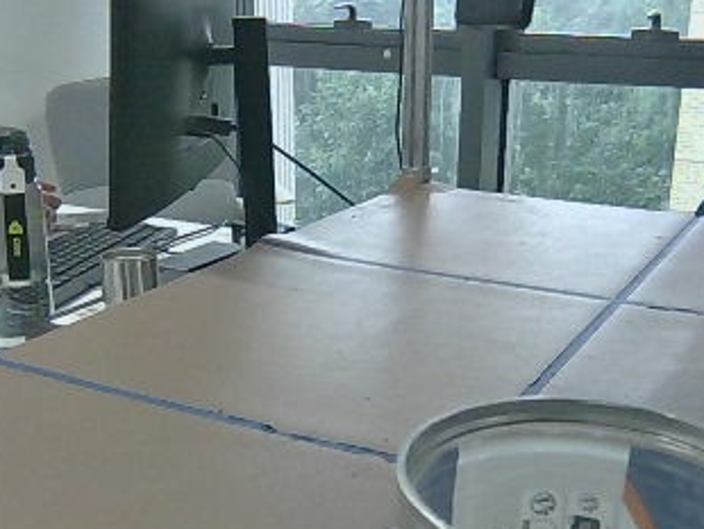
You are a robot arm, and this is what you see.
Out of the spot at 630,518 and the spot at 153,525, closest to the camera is the spot at 630,518.
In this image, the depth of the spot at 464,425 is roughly 22.2 cm.
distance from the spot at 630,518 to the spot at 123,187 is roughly 91.0 cm
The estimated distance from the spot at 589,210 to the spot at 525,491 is 119.2 cm.
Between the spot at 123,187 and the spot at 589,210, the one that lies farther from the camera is the spot at 589,210.
